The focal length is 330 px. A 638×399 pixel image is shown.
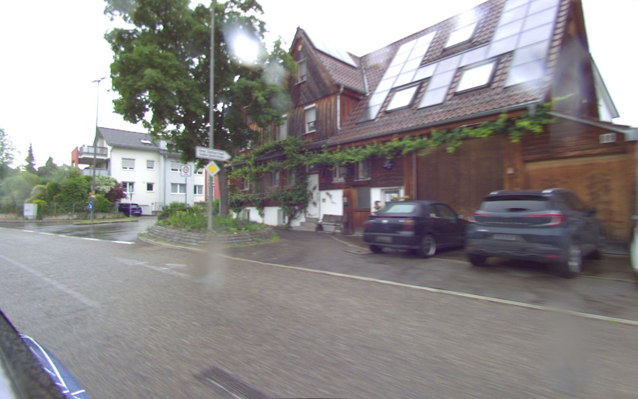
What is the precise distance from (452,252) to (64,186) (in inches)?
1389

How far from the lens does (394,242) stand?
789 centimetres

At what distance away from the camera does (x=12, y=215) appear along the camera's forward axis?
105 feet

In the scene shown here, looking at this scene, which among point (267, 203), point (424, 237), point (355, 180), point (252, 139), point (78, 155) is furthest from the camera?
point (78, 155)

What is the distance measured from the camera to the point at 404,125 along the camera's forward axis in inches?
473

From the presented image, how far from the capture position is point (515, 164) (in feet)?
31.5

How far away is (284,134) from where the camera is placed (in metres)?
18.2

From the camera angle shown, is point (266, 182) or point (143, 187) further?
point (143, 187)

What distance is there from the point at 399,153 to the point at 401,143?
0.71 m

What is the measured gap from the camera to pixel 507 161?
9.87 meters

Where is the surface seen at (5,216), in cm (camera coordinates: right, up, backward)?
(-3050, -180, -3277)

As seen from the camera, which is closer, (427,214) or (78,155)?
(427,214)

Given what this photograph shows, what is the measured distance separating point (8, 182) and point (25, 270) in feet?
125

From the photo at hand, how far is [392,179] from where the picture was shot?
1258 cm

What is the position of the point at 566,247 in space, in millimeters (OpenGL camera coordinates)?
(4135, -779, -5444)

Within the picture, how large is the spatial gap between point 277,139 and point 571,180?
1350 centimetres

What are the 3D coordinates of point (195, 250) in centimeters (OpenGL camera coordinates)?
(-341, -146, -951)

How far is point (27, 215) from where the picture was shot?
30251mm

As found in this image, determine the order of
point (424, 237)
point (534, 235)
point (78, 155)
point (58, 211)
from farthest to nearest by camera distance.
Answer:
point (78, 155), point (58, 211), point (424, 237), point (534, 235)

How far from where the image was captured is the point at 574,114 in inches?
332

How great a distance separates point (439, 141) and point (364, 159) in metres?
3.07

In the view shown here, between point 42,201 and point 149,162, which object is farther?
point 149,162

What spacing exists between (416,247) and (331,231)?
7405 millimetres
